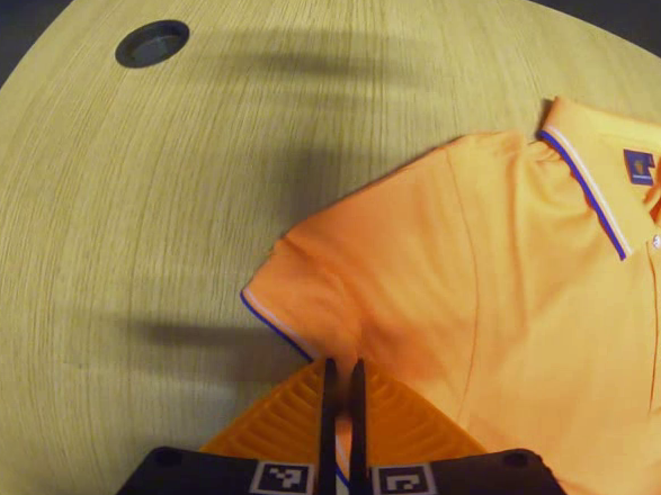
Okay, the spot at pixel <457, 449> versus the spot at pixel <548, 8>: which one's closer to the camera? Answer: the spot at pixel <457, 449>
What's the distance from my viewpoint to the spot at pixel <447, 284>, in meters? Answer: around 0.173 m
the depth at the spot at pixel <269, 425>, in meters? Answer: around 0.100 m
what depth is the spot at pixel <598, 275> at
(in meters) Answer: around 0.174 m
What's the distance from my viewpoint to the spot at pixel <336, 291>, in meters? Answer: around 0.165 m
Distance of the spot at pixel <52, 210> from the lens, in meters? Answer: around 0.171 m
